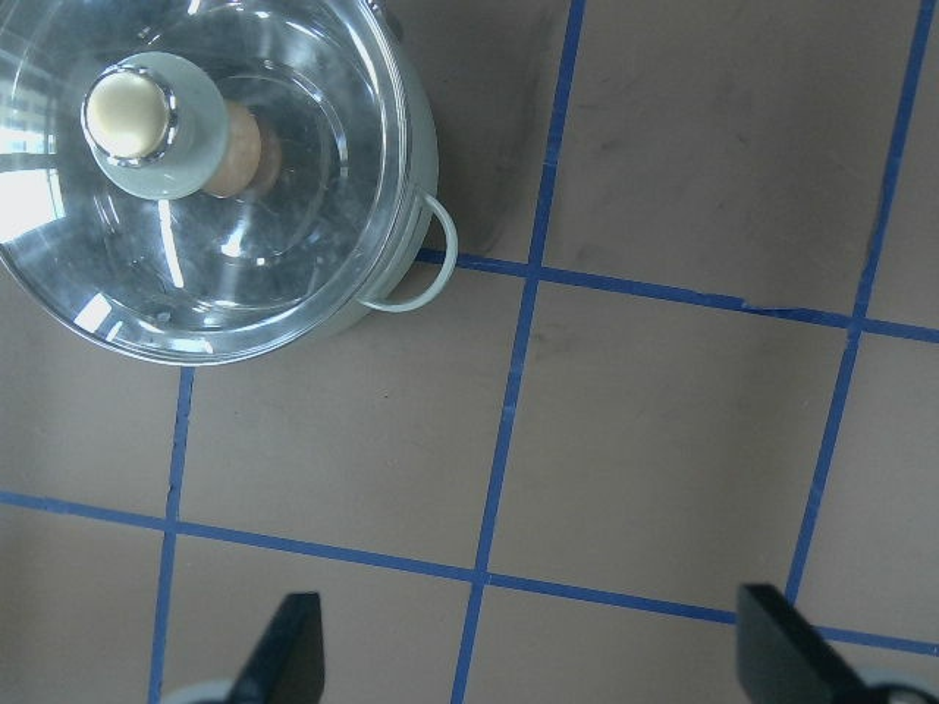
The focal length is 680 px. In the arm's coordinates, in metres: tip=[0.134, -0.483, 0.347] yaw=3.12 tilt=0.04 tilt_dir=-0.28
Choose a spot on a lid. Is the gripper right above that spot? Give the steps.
Lid: pixel (203, 153)
Where the gripper would land: (509, 391)
Offset right in the picture ≈ -0.145 m
Offset up in the picture ≈ 0.142 m
Picture right, in the arm's axes = (cos(yaw), sin(yaw)) = (cos(3.12), sin(3.12)) = (-1.000, 0.022)
Picture up, in the arm's axes = (-sin(yaw), cos(yaw)) = (-0.022, -1.000)
Move = offset right × picture right + offset up × picture up = -0.145 × (-1.000, 0.022) + 0.142 × (-0.022, -1.000) = (0.142, -0.145) m
Goal = tip + move = (0.134, -0.483) + (0.142, -0.145) = (0.276, -0.628) m
Distance to move = √(0.142² + (-0.145)²) = 0.203 m
Lined up (within 0.02 m)? 0.203 ≥ 0.02, so no
